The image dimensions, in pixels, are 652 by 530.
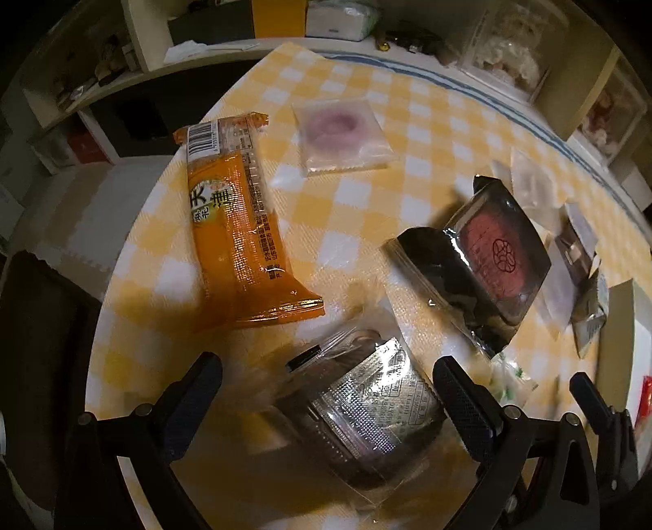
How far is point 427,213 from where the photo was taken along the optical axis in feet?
0.479

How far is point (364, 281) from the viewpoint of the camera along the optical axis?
0.433ft

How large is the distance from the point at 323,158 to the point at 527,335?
0.559 feet

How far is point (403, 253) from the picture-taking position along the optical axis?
0.428 ft

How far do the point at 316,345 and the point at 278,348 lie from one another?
0.018 meters

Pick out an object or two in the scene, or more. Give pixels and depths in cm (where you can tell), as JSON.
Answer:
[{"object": "silver foil snack pack", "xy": [367, 411]}, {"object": "red round label", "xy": [484, 260]}, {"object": "purple ring", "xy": [339, 136]}, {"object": "orange snack bar", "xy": [236, 227], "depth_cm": 13.3}, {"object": "yellow checked cloth", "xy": [427, 134], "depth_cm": 17.3}]

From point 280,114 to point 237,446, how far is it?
0.709 feet

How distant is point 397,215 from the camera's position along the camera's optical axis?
14.4 cm

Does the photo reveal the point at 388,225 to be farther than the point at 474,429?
Yes

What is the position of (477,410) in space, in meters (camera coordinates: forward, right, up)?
(0.063, 0.049, -0.041)

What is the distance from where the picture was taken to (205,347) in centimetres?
12.0

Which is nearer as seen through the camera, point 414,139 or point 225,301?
point 225,301

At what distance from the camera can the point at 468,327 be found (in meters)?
0.118

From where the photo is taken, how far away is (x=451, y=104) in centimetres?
19.3

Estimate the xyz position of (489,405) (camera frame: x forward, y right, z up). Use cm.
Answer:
(6.3, 5.4, -4.0)

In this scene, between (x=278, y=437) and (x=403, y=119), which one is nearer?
(x=278, y=437)

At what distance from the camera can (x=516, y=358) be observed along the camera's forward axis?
0.117 metres

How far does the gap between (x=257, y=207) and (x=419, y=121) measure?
15.4 cm
